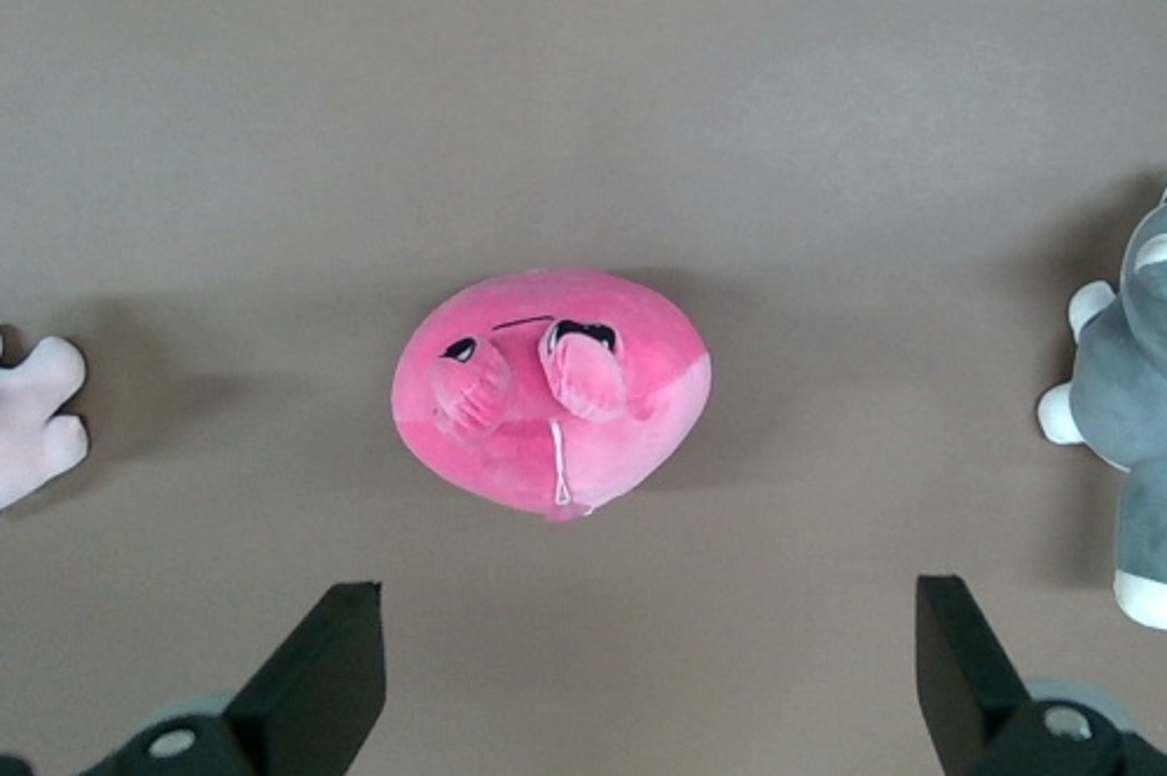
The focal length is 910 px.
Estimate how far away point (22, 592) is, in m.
0.66
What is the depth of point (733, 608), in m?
0.64
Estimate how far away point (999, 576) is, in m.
0.63
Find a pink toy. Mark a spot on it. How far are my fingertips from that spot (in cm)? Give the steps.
Where the fingertips would meet: pixel (650, 594), depth ≈ 16.4 cm
Pink toy: pixel (550, 384), depth ≈ 44.1 cm
Forward = object depth - fingertip depth = 44.1 - 16.4 = 27.7 cm
Right of the fingertips ≈ -6.7 cm
Down from the fingertips ≈ -0.2 cm
Straight-line distance = √(forward² + right² + down²) = √(27.7² + (-6.7)² + (-0.2)²) = 28.5 cm
